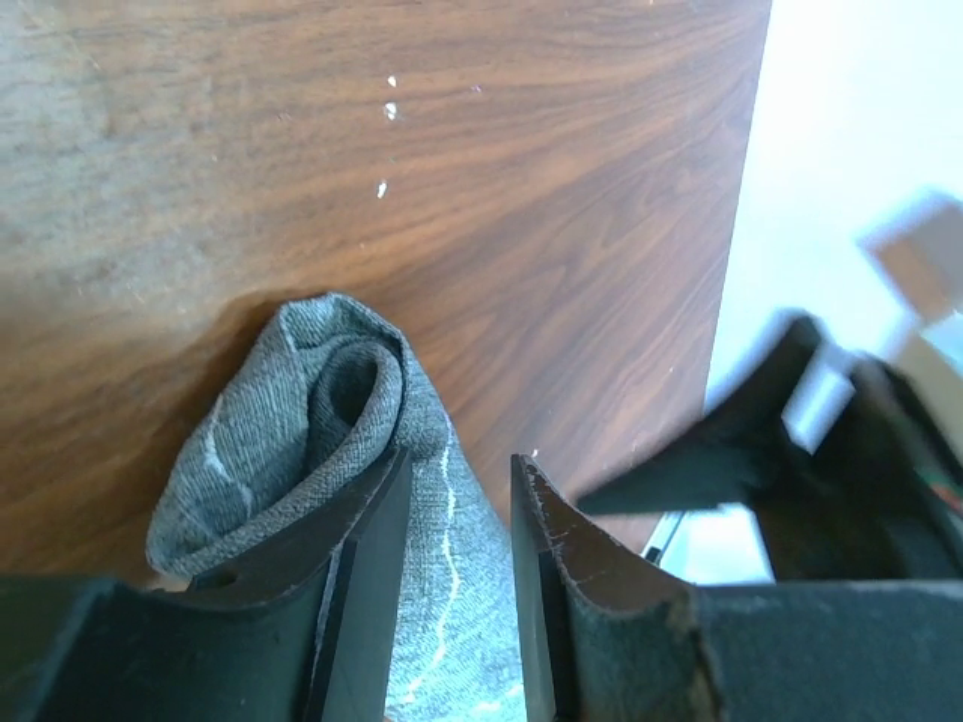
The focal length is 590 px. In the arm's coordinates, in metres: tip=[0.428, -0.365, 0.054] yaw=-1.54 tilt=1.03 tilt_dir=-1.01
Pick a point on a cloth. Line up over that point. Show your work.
Cloth: at (333, 390)
Spot straight below the gripper: (435, 453)
Gap right in the image ≈ -0.014 m
Gap up in the image ≈ 0.018 m
Image right, in the arm's axes = (cos(yaw), sin(yaw)) = (cos(-1.54), sin(-1.54)) = (0.031, -1.000)
Image up, in the arm's axes = (-sin(yaw), cos(yaw)) = (1.000, 0.031)
Move = gap right × image right + gap up × image up = -0.014 × (0.031, -1.000) + 0.018 × (1.000, 0.031) = (0.018, 0.015) m
Target = tip + move = (0.428, -0.365) + (0.018, 0.015) = (0.446, -0.350) m
Length of the move = √(0.018² + 0.015²) = 0.023 m
Lined up to begin with (within 0.02 m)? 0.023 ≥ 0.02, so no
